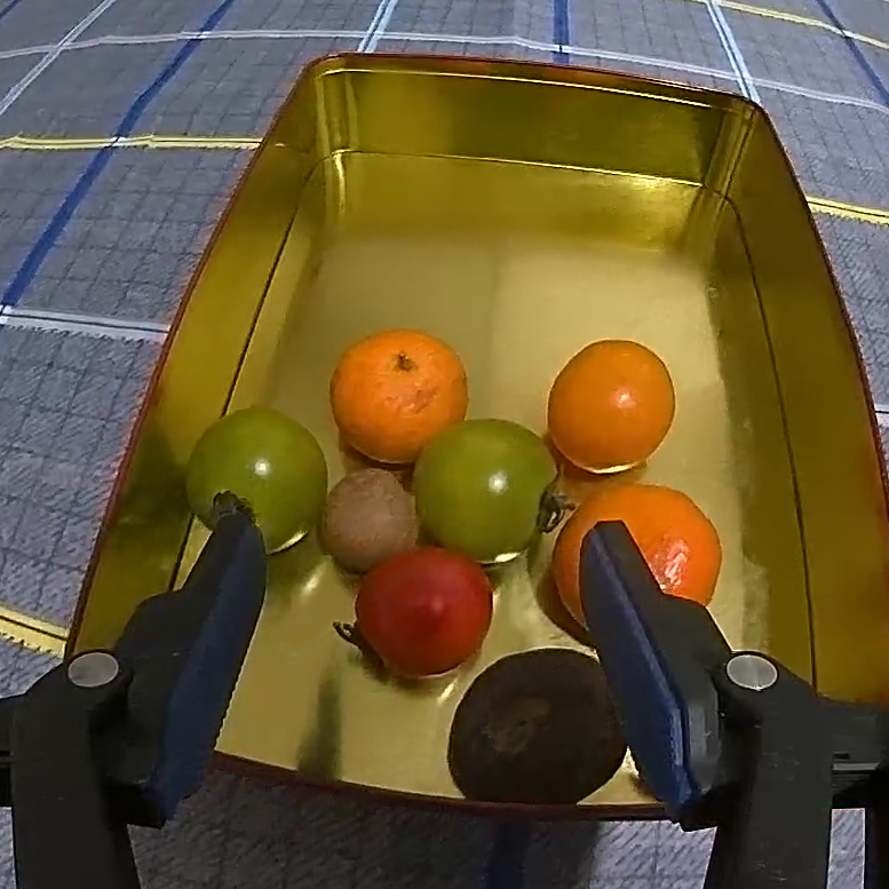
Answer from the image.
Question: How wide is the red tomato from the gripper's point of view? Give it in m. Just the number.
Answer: 0.031

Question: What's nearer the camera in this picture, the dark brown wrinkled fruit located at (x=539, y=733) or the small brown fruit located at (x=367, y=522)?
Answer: dark brown wrinkled fruit

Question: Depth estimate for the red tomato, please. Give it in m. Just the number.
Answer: 0.148

